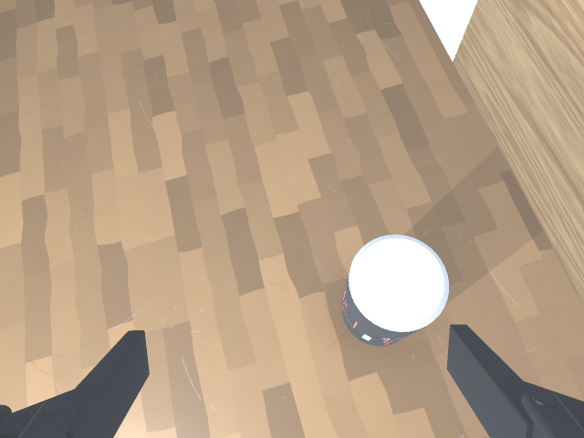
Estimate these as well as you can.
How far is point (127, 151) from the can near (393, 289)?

Around 34 cm.

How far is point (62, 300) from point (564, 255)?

Around 95 cm.

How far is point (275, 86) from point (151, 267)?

Around 25 cm.

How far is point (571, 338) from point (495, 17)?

Around 79 cm.

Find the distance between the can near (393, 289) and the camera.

Around 27 cm.

